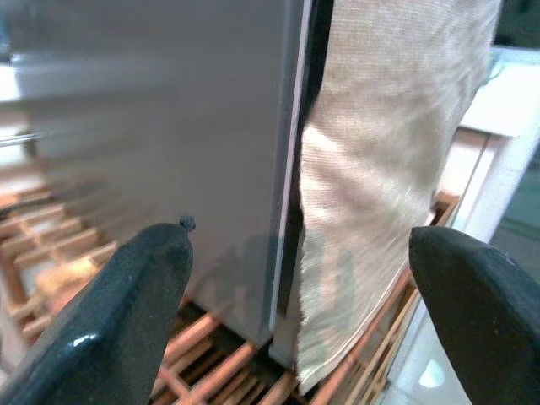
Prompt: From this vantage point, how far off is the spot at (315, 214)? A rough figure will do.
Response: 20 centimeters

Prompt: Along the viewing direction, how far away is the spot at (122, 294)? A rough figure will do.
Response: 6 centimeters

Prompt: What's the distance to the spot at (298, 266) from the camera position? A rough figure will do.
Response: 22 centimeters

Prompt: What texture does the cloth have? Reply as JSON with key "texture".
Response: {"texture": "woven"}

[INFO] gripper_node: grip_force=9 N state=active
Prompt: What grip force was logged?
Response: 9 N

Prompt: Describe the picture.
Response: A gripper's two dark fingers are in front of a beige cloth hanging beside a smooth grey panel, with brown rack bars below.

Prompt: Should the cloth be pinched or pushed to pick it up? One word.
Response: Pinched

Prompt: Which is farther from the spot the photo was taken from, the cloth seen at (380, 168) or the spot at (436, 289)?
Response: The cloth seen at (380, 168)

